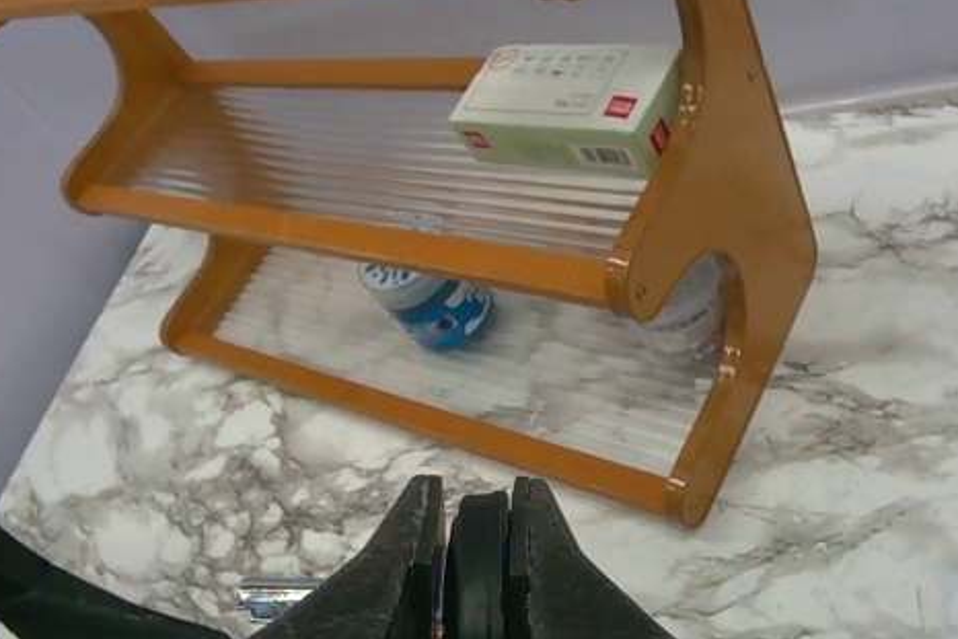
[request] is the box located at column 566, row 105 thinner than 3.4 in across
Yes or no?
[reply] yes
